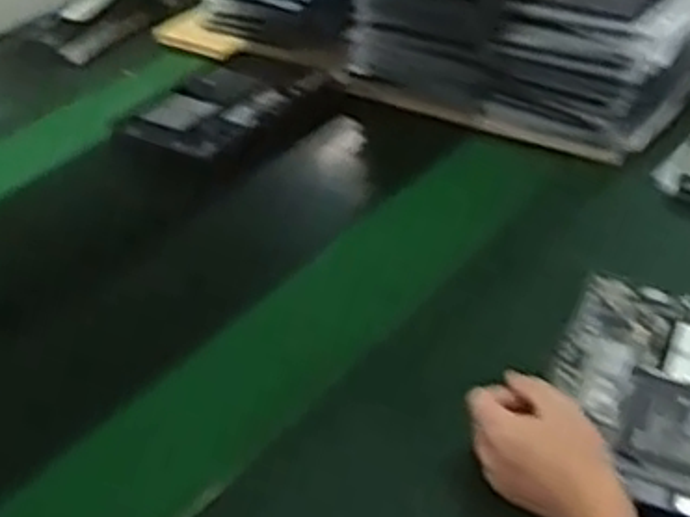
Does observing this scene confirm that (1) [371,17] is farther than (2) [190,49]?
No

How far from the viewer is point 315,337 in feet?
3.217

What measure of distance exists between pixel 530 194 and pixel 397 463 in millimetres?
331

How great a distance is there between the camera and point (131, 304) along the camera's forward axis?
103.1 centimetres

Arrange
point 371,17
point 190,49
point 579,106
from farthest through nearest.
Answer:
point 190,49
point 371,17
point 579,106

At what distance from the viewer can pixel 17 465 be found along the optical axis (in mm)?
937

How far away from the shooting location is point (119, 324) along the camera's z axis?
102.1 cm

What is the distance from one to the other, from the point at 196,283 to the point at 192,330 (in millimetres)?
48

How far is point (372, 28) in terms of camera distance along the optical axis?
132.6cm

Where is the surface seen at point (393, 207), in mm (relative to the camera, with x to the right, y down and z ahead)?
(52, -56, 1152)

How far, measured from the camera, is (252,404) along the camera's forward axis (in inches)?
35.73

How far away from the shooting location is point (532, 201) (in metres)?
1.112

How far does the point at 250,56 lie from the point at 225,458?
70.7cm

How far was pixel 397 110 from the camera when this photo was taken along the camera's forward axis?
1.368 metres

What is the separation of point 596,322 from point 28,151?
738mm

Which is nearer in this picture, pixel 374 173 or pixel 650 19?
pixel 650 19

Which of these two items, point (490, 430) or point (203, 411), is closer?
point (490, 430)

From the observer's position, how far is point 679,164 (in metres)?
1.156

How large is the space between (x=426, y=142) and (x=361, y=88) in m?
0.115

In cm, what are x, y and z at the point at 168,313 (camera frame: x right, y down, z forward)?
(-17.9, 5.6, 105.2)

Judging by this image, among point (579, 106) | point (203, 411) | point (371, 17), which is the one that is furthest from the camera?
point (371, 17)

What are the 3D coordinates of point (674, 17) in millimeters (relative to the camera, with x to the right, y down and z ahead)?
(351, -258, 1145)

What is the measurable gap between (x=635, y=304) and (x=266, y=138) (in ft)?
1.675
